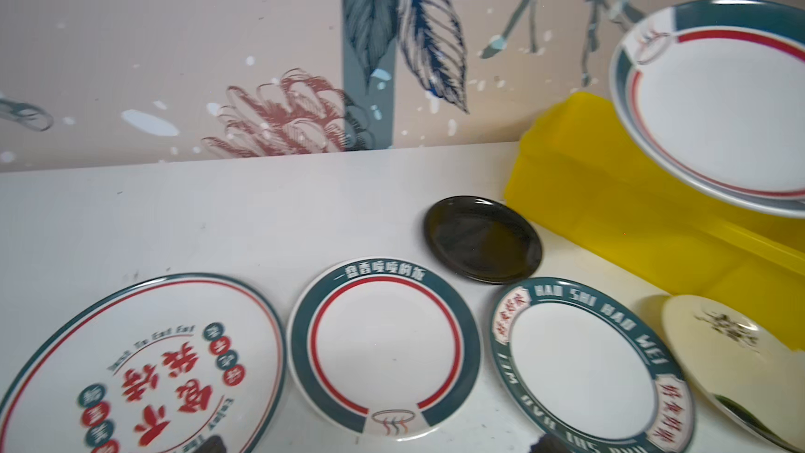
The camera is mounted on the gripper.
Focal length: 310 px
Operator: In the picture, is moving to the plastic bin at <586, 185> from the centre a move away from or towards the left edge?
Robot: away from
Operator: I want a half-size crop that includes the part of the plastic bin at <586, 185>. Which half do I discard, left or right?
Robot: left
